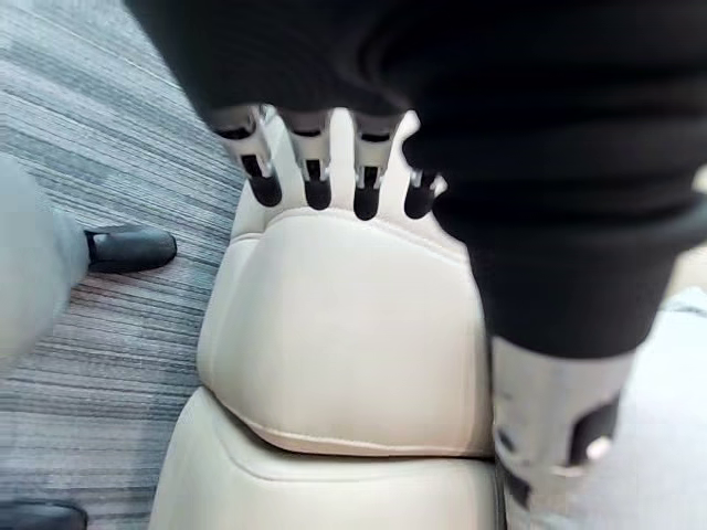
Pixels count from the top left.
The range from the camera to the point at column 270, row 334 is 260 millimeters.
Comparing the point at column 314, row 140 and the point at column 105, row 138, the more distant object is the point at column 105, row 138.
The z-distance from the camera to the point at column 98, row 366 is 466 millimeters.
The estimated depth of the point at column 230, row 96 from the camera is 67 millimeters.
